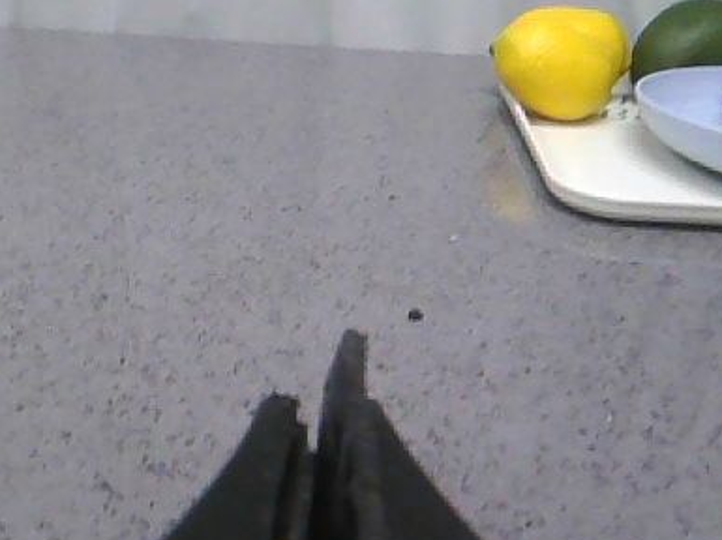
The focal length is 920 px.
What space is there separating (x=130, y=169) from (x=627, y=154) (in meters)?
0.276

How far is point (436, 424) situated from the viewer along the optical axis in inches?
11.08

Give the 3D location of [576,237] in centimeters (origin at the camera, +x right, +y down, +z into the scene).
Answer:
(9.8, -1.5, 42.1)

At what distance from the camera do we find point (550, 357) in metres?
0.321

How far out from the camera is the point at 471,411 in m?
0.289

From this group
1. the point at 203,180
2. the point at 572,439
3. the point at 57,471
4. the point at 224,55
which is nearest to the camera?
the point at 57,471

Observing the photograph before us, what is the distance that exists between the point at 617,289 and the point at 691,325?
3.4 cm

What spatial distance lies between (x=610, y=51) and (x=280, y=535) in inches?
21.56

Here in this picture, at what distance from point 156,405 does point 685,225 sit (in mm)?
277

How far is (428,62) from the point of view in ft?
2.404

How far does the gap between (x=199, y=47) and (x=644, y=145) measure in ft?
1.205

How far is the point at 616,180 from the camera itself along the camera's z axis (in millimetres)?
484

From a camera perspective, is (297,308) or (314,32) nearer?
(297,308)

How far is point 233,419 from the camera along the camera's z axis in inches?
10.91

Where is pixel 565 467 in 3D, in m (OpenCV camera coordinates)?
(0.058, 0.056, 0.266)

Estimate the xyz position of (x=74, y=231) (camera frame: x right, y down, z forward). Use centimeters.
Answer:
(-12.5, -1.7, 39.6)

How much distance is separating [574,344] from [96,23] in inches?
22.50

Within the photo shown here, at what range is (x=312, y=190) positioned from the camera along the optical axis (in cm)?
45.9

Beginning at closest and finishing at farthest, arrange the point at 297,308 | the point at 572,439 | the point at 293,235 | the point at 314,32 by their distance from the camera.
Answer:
1. the point at 572,439
2. the point at 297,308
3. the point at 293,235
4. the point at 314,32

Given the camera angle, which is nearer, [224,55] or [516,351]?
[516,351]

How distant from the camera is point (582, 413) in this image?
292mm

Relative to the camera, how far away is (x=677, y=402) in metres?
0.301

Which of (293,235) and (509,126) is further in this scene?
(509,126)
